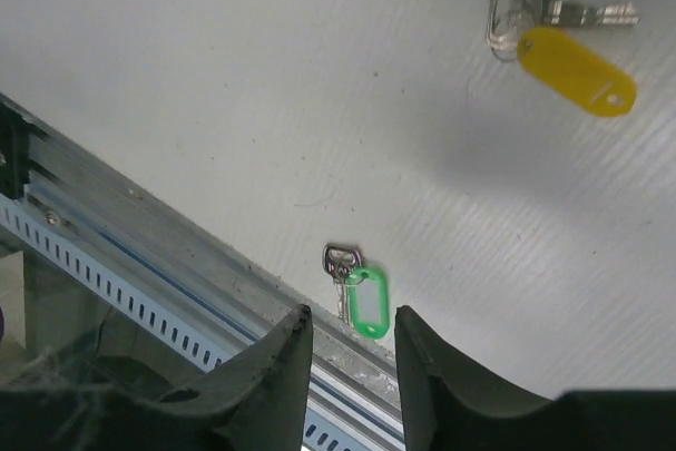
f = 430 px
### Tap the green tag located at column 368, row 286 on its right side, camera view. Does the green tag located at column 368, row 286 end up farther or closer, relative to the yellow-tagged key located at column 587, row 80?
farther

### If someone wrongly assumed the yellow-tagged key located at column 587, row 80 and the green tag located at column 368, row 286 were equally far from the camera, would they underestimate or overestimate how big the yellow-tagged key located at column 587, row 80 is compared with the green tag located at column 368, row 286?
overestimate

### Between saying the yellow-tagged key located at column 587, row 80 is on the photo's right and saying it is on the photo's left, which is accurate, the second or the first?
the first

### Relative to the yellow-tagged key located at column 587, row 80, does the green tag located at column 368, row 286 belong to the foreground or the background of the shot?
the background

